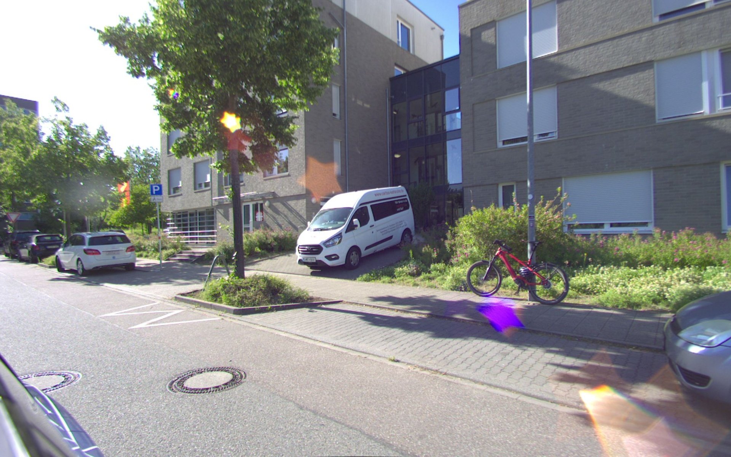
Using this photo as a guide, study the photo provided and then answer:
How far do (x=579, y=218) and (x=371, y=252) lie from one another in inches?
271

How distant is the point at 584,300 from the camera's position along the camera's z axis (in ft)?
23.2

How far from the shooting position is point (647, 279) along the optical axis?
7.36 metres

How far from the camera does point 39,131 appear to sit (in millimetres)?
17864

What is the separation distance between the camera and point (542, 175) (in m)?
12.9

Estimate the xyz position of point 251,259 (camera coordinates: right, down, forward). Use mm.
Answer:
(-4530, 1324, 15937)

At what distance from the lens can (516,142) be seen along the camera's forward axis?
14.0m

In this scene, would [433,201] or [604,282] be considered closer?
[604,282]

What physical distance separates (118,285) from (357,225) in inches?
288

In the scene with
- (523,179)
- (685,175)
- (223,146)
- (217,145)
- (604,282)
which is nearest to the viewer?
(604,282)

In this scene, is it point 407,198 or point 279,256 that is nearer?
point 407,198

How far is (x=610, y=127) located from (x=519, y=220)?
4650mm

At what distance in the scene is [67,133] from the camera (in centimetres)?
1767

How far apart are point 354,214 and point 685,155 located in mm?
9493

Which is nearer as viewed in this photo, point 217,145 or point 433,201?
point 217,145

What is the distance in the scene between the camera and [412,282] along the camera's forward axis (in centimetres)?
975

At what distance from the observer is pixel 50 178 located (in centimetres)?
1600

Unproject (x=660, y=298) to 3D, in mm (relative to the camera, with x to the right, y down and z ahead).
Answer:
(5360, 1230, 6765)

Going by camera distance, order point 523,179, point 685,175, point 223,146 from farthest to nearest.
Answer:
1. point 523,179
2. point 685,175
3. point 223,146

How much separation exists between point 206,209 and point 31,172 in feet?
32.7

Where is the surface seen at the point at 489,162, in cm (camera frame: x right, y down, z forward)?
(482, -232, 1411)

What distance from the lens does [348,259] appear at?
11.6 m

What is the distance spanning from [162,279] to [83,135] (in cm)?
969
